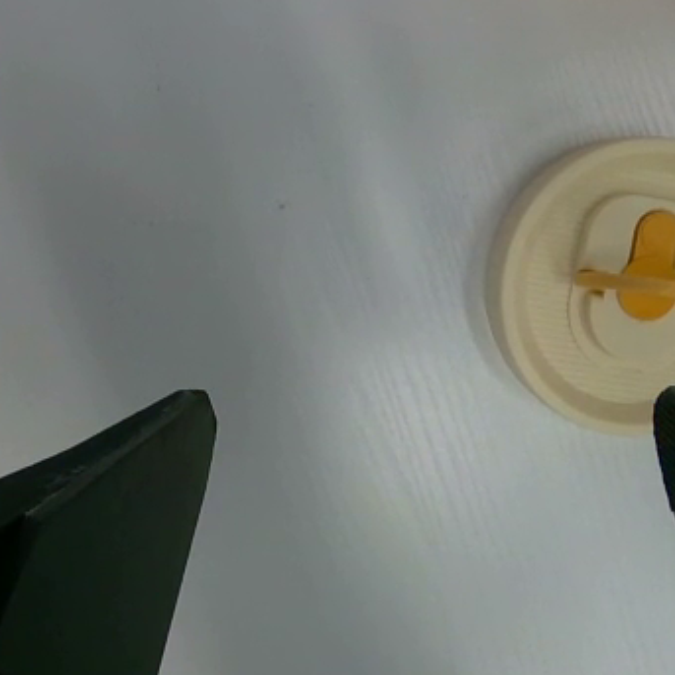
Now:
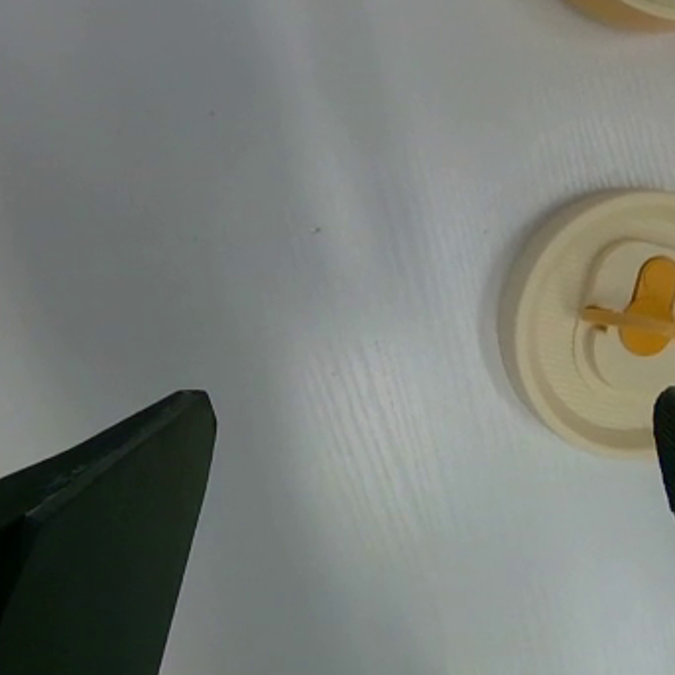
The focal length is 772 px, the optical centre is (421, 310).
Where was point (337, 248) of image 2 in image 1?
[303, 225]
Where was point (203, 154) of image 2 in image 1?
[152, 133]
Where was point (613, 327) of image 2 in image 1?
[610, 291]
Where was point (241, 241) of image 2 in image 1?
[199, 223]
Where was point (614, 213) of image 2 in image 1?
[603, 165]
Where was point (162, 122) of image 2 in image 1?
[105, 102]
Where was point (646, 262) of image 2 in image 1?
[643, 217]
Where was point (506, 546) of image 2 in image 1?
[512, 534]
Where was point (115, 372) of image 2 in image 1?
[78, 371]
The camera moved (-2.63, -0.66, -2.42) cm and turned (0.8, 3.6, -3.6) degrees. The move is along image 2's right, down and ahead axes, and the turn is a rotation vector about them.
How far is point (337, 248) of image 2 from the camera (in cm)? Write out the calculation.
Same point in image 1: (303, 225)
Lens distortion: small
Corrected for the turn = (303, 225) rotated by (-0.8, -3.6, 3.6) degrees = (258, 226)
Parallax in x = 258 − 337 = -79 px
Pixels from centre = 258 − 421 = -163 px
Depth = (focal length × move right − pixels from centre × move ahead) ÷ parallax = (772 × (-2.63) − (-163) × (-2.42)) ÷ (-79) = (-2030.36 − 394.46) ÷ (-79) = -2424.82 ÷ (-79) = 30.7 cm
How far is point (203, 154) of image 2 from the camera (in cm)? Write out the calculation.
Same point in image 1: (152, 133)
Lens distortion: small
Corrected for the turn = (152, 133) rotated by (-0.8, -3.6, 3.6) degrees = (109, 122)
Parallax in x = 109 − 203 = -94 px
Pixels from centre = 109 − 421 = -312 px
Depth = (focal length × move right − pixels from centre × move ahead) ÷ parallax = (772 × (-2.63) − (-312) × (-2.42)) ÷ (-94) = (-2030.36 − 755.04) ÷ (-94) = -2785.4 ÷ (-94) = 29.6 cm
